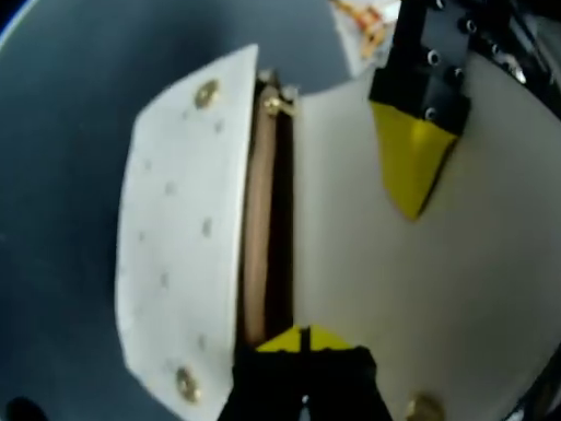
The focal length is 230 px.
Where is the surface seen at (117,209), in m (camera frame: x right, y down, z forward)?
(-0.147, -0.006, 0.173)

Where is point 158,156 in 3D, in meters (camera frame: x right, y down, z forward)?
(-0.075, -0.034, 0.126)

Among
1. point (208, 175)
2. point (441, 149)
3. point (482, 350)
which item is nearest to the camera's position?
point (482, 350)

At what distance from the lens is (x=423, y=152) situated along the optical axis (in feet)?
0.21

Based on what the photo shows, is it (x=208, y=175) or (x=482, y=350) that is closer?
(x=482, y=350)

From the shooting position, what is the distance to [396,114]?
0.07 meters

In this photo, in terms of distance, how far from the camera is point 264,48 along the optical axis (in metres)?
0.30

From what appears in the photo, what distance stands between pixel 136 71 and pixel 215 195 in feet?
0.73

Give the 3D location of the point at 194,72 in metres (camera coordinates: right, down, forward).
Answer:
(-0.107, -0.168, 0.232)

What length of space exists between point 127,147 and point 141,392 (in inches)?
9.29

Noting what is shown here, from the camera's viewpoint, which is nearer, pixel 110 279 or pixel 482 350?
pixel 482 350

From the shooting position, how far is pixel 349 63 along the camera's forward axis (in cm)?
47.0

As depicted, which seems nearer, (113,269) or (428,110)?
(428,110)

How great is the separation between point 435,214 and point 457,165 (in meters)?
0.02

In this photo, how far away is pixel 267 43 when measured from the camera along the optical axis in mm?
311

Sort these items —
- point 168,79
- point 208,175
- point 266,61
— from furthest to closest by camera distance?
point 266,61 > point 168,79 > point 208,175

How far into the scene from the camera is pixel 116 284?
16.1 cm

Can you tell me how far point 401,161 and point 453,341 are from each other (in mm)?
65

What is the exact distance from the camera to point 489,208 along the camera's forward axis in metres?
0.05

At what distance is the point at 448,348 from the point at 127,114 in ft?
0.94

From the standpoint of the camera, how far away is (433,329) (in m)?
0.06

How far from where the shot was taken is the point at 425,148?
6.3 cm
